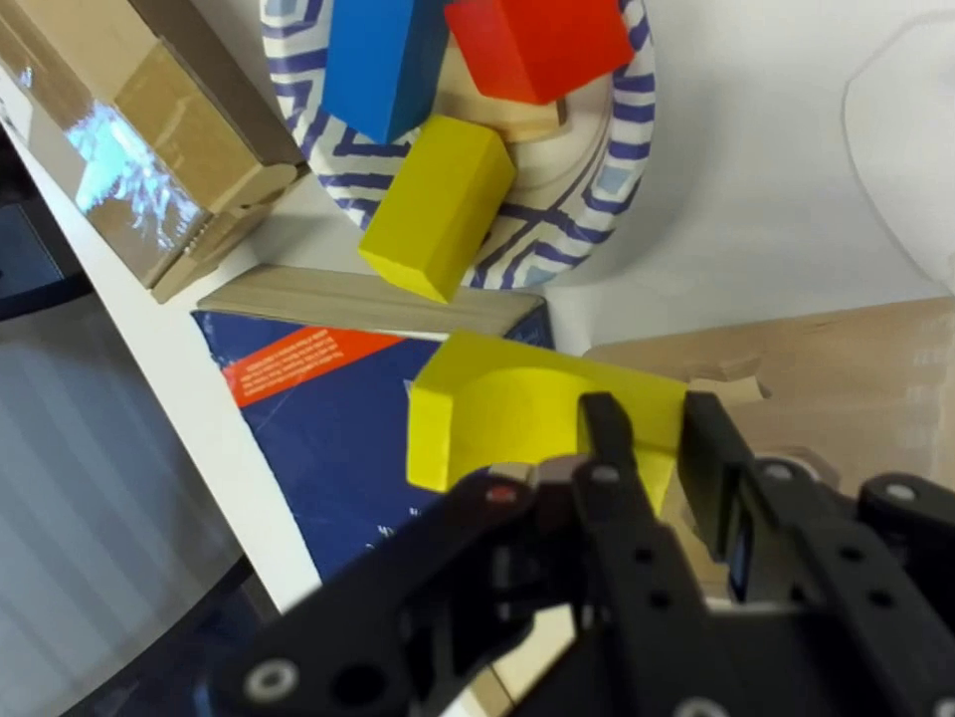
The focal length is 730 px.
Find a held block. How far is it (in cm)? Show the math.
Pixel: (523, 413)
Opposite edges: (409, 405), (678, 444)
Apparent size = √((678 - 409)² + (444 - 405)²) = 272 px
Actual size ≈ 6.4 cm
Depth = focal length · actual size / apparent size = 730 · 6.4 / 272 = 17.2 cm
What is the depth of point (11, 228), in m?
2.25
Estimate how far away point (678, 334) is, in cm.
28.5
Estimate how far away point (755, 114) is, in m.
0.23
